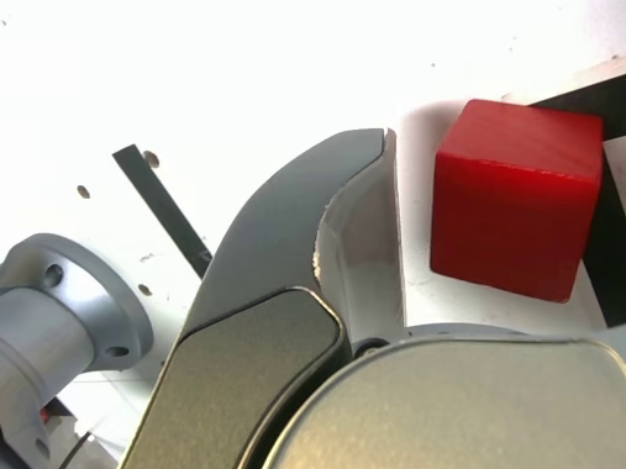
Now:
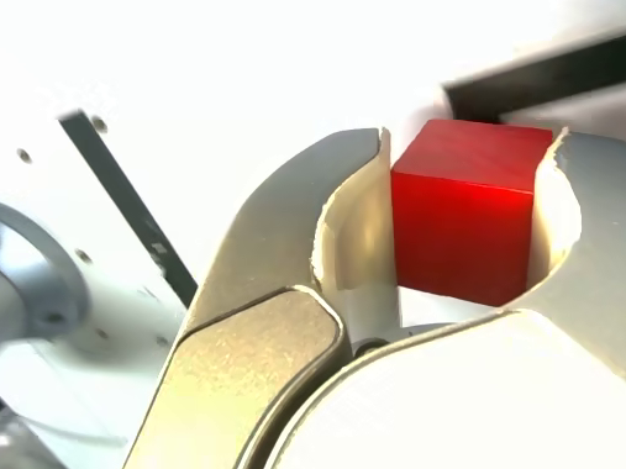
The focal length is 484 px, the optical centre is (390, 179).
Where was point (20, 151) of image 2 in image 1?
[80, 187]
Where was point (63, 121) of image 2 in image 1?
[117, 157]
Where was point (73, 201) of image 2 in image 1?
[131, 236]
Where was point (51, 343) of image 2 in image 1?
[120, 373]
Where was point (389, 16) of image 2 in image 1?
[460, 31]
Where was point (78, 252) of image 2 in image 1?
[139, 285]
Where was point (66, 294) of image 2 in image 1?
[128, 326]
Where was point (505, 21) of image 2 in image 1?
[603, 29]
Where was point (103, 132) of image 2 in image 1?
[155, 166]
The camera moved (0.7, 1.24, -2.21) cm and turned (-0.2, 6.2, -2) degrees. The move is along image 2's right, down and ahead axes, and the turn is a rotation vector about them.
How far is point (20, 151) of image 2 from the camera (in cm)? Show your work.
In image 1: (80, 187)
Lens distortion: small
Corrected for the turn = (80, 187) rotated by (0.2, -6.2, 2) degrees = (0, 173)
Disparity in y = 173 − 151 = 22 px
Pixels from centre = 173 − 179 = -6 px
Depth = (focal length × move down − pixels from centre × move ahead) / disparity = (484 × 1.24 − (-6) × (-2.21)) / 22 = (600.16 − 13.26) / 22 = 586.9 / 22 = 26.7 cm
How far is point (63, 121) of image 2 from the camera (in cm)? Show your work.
In image 1: (117, 157)
Lens distortion: small
Corrected for the turn = (117, 157) rotated by (0.2, -6.2, 2) degrees = (44, 143)
Disparity in y = 143 − 121 = 22 px
Pixels from centre = 143 − 179 = -36 px
Depth = (focal length × move down − pixels from centre × move ahead) / disparity = (484 × 1.24 − (-36) × (-2.21)) / 22 = (600.16 − 79.56) / 22 = 520.6 / 22 = 23.7 cm
